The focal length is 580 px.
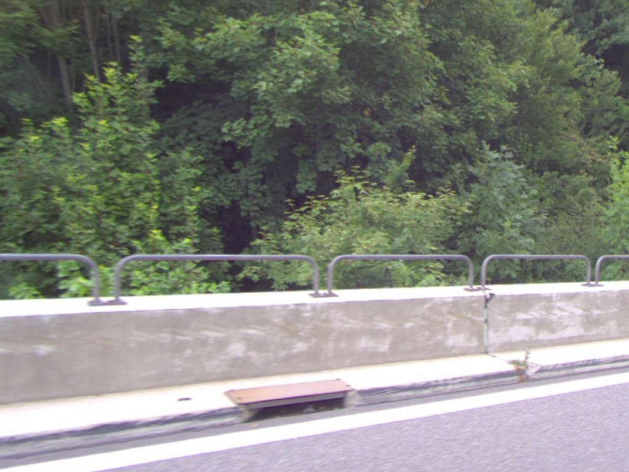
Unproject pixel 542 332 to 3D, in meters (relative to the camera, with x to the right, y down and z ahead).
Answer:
(2.87, 1.17, 6.98)

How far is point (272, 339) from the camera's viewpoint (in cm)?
557

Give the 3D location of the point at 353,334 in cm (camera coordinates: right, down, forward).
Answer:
(41, 97, 591)

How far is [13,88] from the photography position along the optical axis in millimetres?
12213

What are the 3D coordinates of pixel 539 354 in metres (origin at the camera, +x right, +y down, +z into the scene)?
(2.59, 1.31, 6.40)

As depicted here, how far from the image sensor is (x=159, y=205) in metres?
11.7

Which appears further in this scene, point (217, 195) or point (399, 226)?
point (217, 195)

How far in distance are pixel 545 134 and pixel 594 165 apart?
4.43m

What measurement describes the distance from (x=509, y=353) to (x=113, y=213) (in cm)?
778

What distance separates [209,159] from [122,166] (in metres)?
2.48

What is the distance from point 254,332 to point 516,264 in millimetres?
9244

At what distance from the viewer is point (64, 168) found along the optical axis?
11211mm

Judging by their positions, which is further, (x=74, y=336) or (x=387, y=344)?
(x=387, y=344)

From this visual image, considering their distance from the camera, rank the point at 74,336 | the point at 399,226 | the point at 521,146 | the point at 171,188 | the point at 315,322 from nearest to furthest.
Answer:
the point at 74,336, the point at 315,322, the point at 399,226, the point at 171,188, the point at 521,146

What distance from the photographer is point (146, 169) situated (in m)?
11.3

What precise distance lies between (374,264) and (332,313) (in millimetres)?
3586

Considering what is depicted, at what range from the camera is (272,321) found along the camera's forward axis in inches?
220

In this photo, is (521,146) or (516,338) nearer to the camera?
(516,338)

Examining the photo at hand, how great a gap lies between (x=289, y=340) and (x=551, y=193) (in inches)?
598

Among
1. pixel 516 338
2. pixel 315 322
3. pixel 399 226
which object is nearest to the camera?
pixel 315 322

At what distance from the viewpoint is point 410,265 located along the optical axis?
34.1 feet

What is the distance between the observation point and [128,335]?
502 centimetres

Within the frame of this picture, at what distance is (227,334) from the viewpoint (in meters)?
5.41
